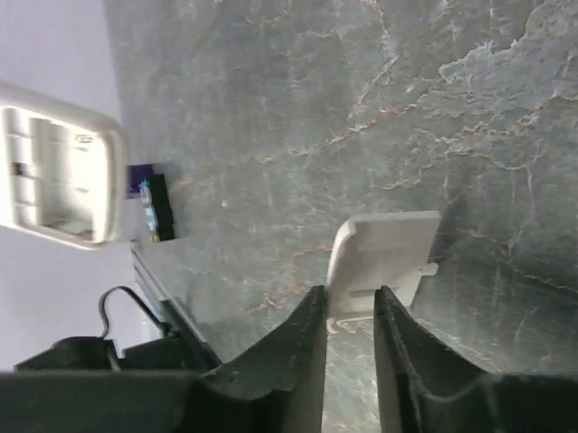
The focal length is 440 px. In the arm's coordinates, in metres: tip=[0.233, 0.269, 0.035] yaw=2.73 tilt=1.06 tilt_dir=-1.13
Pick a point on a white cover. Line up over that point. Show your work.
White cover: pixel (384, 249)
Going straight down, the gripper lands at: (350, 294)
Gap right in the image ≈ 0.012 m
Gap up in the image ≈ 0.018 m
Image right, in the arm's axes = (cos(yaw), sin(yaw)) = (cos(2.73), sin(2.73)) = (-0.916, 0.400)
Image up, in the arm's axes = (-sin(yaw), cos(yaw)) = (-0.400, -0.916)
Move = gap right × image right + gap up × image up = 0.012 × (-0.916, 0.400) + 0.018 × (-0.400, -0.916) = (-0.018, -0.012) m
Goal = tip + move = (0.233, 0.269) + (-0.018, -0.012) = (0.215, 0.257) m
Length of the move = √((-0.018)² + (-0.012)²) = 0.022 m
Lined up before the move (within 0.02 m)? 0.022 ≥ 0.02, so no
